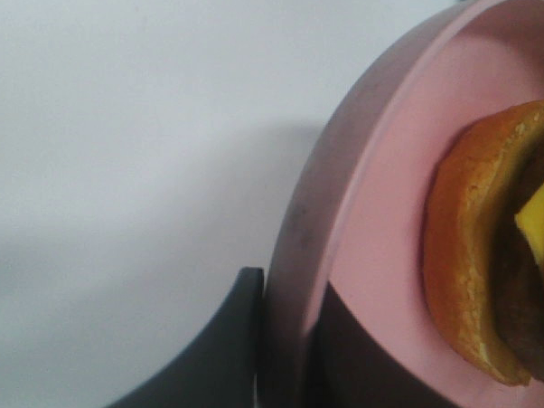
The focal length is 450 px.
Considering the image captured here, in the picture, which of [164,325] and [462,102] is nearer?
[462,102]

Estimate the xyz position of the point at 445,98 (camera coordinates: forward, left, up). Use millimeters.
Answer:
(151, -59, 36)

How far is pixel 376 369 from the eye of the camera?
2.89 inches

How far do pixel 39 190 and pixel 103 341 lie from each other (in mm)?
81

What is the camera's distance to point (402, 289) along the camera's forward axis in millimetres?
158

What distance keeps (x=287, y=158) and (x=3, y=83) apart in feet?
0.51

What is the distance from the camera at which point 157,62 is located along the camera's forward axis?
0.24 meters

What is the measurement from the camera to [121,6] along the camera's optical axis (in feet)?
0.73

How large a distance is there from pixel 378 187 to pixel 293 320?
6.6cm

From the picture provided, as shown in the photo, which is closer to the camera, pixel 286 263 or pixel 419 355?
pixel 286 263

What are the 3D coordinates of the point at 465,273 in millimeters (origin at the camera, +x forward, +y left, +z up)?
(149, -63, -23)

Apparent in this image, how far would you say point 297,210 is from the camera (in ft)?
0.33

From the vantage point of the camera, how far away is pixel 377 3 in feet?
1.03

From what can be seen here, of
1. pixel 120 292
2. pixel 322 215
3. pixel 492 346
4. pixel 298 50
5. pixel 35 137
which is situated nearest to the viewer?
pixel 322 215

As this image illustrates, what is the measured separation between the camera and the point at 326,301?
0.316ft

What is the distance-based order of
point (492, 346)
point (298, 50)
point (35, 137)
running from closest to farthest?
point (492, 346), point (35, 137), point (298, 50)

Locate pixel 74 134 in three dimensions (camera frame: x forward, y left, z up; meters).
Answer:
(0.217, 0.094, 0.033)

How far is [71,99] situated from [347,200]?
0.566 ft

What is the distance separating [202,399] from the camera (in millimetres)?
66

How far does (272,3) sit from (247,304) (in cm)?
22.7

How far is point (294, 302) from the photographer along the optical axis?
0.09 metres

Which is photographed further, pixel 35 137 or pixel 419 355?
pixel 35 137

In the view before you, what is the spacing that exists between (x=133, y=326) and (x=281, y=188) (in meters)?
0.12
